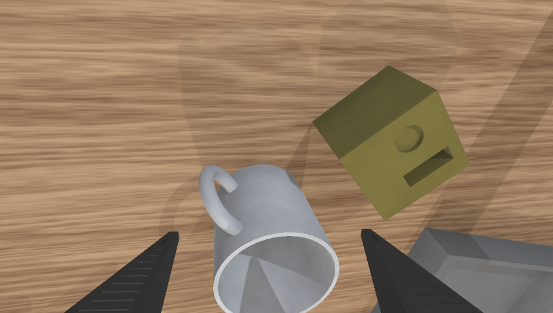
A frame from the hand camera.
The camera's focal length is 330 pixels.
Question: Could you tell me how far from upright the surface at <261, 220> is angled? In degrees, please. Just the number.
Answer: 2

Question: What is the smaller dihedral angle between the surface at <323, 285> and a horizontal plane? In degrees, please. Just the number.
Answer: 88

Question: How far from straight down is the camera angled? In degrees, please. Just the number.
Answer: 31

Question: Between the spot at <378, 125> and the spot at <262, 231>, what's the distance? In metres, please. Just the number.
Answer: 0.10

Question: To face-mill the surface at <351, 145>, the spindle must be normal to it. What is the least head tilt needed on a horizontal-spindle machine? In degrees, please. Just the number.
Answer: 0

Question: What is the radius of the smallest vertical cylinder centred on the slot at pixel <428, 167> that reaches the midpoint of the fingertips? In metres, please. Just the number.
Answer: 0.12

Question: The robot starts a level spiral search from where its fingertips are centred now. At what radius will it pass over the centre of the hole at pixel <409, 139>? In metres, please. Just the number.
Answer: 0.10

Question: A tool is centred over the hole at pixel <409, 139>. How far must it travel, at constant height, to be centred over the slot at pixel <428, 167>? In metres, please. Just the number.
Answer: 0.03

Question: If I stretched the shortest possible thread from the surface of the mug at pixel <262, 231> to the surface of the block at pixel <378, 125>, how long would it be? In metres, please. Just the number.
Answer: 0.04

